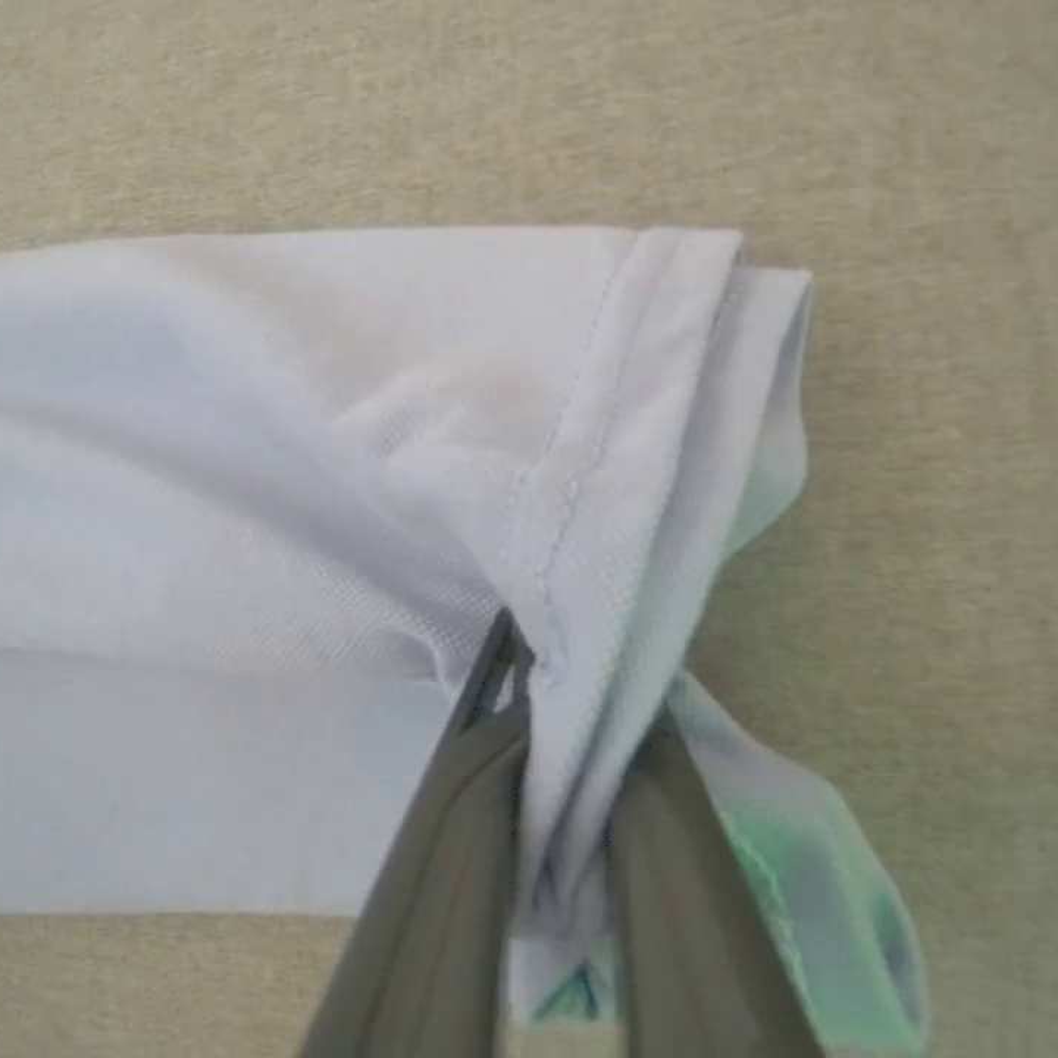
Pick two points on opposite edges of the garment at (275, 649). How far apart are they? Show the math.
True span ≈ 15.0 cm
Opposite edges: (275, 235), (275, 911)
Apparent span = 911 - 235 = 676 px
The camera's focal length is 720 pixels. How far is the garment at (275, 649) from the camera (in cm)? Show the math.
Depth = focal length · true span / apparent span = 720 · 15.0 / 676 = 16.0 cm
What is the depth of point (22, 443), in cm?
15.7
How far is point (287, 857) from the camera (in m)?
0.16
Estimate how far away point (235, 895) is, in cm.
16.2
